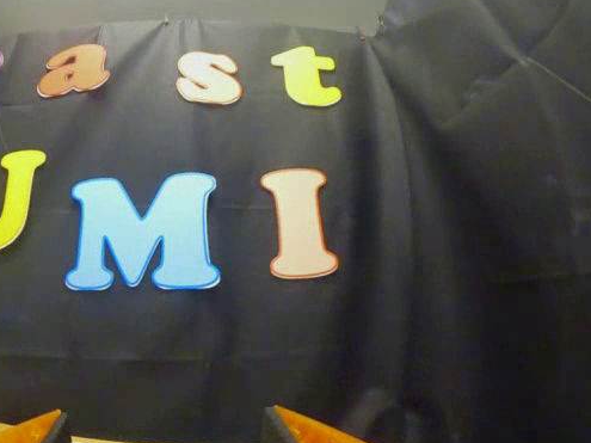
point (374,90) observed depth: 1.160m
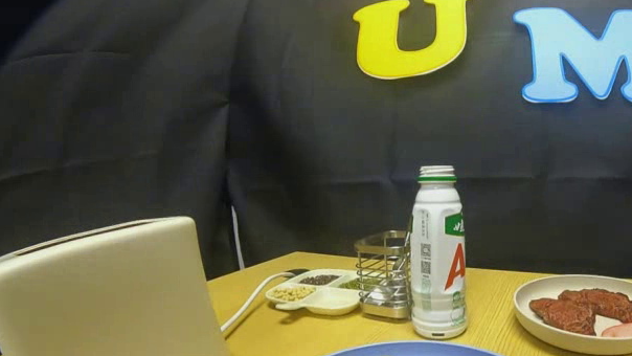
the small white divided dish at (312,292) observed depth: 0.474m
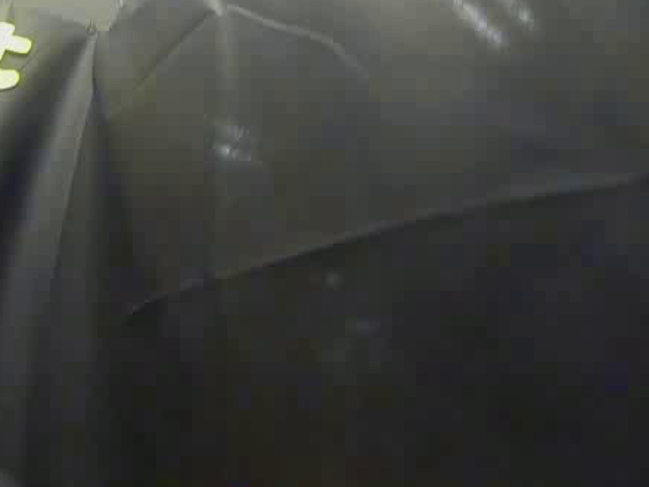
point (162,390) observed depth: 0.510m
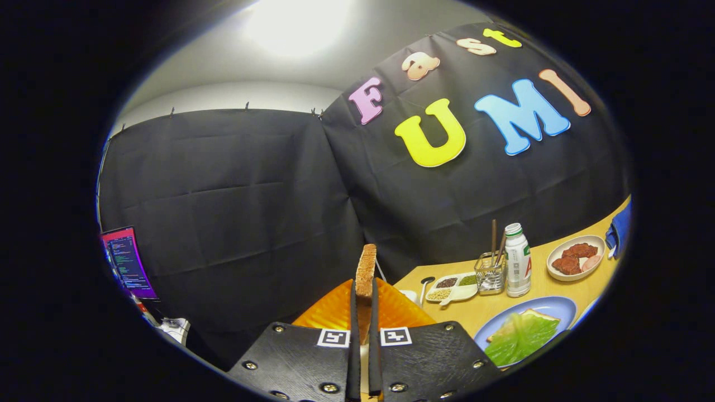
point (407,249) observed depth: 0.926m
